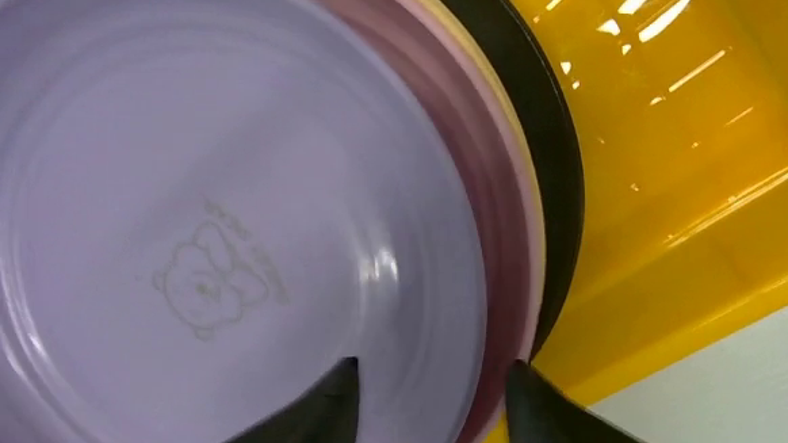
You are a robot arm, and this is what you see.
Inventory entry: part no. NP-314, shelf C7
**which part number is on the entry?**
NP-314

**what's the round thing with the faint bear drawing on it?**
It's a plate, pale purple in color.

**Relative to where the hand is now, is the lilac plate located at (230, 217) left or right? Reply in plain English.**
That's left.

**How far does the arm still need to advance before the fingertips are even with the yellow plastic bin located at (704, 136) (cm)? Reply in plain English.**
About 10.0 cm.

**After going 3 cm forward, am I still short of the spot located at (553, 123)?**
yes

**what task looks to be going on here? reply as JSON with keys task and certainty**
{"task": "handling stacked plates in or over a yellow tray", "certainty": "medium"}

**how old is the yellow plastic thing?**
Can't tell its age from a photo.

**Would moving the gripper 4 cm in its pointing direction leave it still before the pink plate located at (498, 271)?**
no

